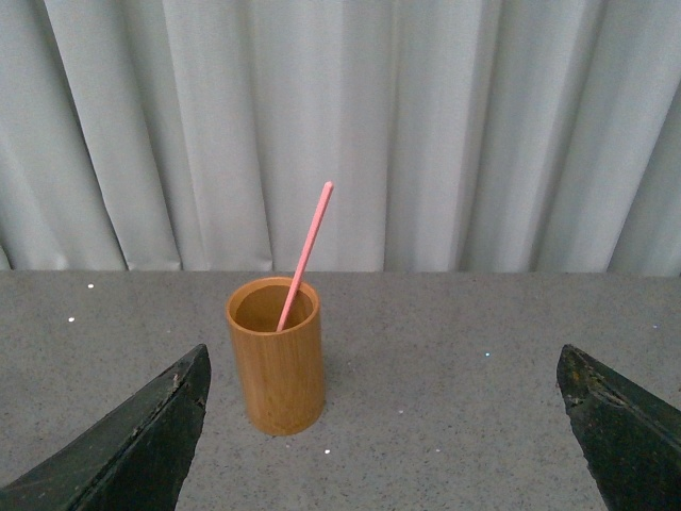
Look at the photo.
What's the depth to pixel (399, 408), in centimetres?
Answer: 42.9 centimetres
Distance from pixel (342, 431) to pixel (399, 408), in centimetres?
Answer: 6.4 centimetres
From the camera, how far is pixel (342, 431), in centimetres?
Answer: 40.6 centimetres
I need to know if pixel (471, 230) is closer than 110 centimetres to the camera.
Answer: yes
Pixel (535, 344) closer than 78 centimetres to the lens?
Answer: yes
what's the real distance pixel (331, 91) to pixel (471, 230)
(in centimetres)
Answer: 31.2 centimetres
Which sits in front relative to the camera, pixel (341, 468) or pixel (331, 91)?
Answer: pixel (341, 468)
